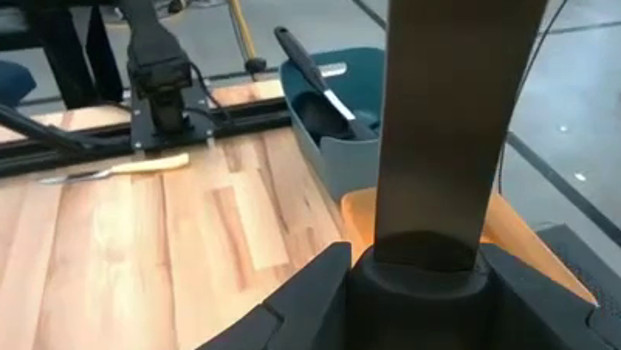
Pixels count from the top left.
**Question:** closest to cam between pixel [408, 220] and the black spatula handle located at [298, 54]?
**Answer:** pixel [408, 220]

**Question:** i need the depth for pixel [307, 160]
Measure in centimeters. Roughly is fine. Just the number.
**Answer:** 78

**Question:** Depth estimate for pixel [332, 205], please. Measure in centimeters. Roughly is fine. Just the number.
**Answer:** 69

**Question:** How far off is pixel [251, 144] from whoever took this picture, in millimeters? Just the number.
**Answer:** 829

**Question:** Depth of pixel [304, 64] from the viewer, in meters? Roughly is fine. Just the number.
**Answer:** 0.77

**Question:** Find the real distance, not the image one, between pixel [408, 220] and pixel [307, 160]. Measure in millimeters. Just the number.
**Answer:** 696

